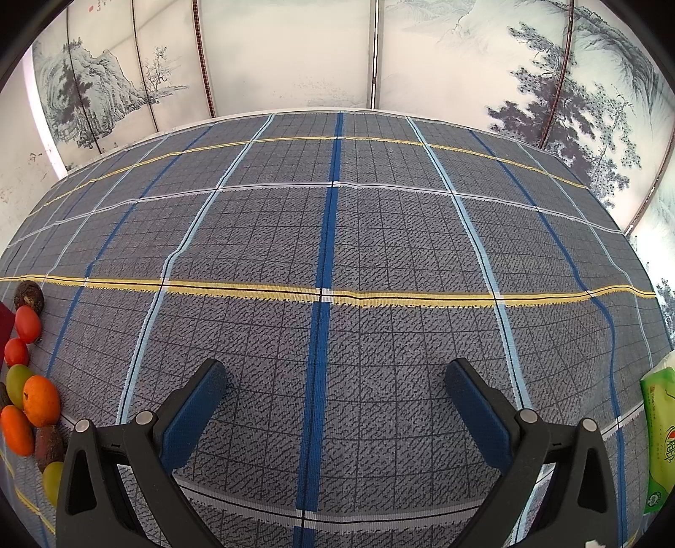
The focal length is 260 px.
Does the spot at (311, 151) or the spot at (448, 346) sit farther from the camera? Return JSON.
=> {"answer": "spot at (311, 151)"}
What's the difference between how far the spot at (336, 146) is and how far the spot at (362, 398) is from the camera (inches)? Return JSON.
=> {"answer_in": 5.6}
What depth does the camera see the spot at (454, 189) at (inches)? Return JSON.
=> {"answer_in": 8.0}
